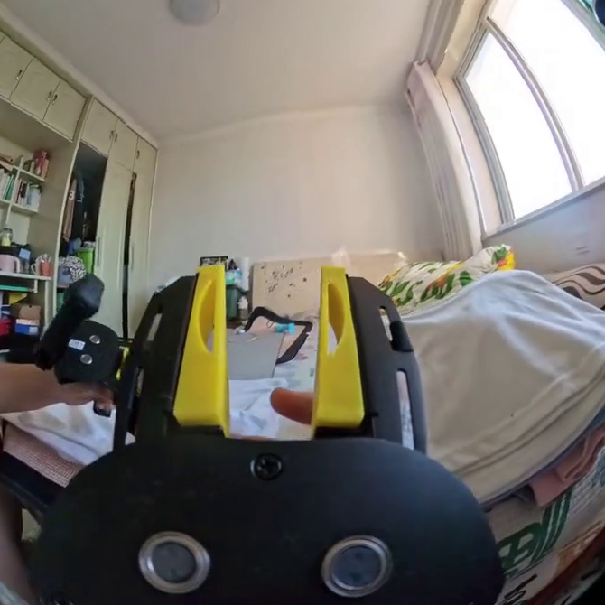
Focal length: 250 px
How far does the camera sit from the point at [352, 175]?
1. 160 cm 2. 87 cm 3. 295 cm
3
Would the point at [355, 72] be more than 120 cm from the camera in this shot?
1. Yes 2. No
1
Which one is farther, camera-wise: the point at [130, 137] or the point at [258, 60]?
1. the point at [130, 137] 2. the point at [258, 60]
1
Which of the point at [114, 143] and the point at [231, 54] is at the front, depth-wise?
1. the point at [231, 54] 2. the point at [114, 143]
1
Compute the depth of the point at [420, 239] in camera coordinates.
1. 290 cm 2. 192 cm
1
